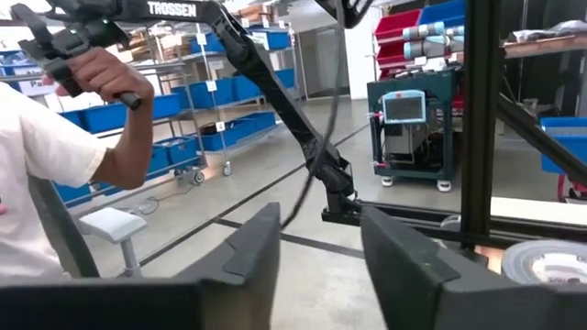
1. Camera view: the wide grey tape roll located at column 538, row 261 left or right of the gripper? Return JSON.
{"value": "right"}
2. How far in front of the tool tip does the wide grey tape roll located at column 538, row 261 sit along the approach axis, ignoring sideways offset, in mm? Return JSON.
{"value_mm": 200}
